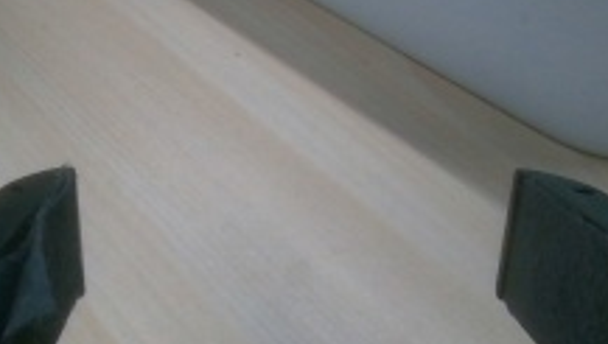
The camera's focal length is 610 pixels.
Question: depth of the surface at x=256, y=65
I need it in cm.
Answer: 22.5 cm.

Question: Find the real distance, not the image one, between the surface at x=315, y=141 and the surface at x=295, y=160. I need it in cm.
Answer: 1.0 cm.

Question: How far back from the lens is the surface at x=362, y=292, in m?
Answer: 0.175 m.

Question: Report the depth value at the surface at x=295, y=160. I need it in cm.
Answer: 20.1 cm.

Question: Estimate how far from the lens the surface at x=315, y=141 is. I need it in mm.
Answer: 205 mm.

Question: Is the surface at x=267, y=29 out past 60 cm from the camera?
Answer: No.

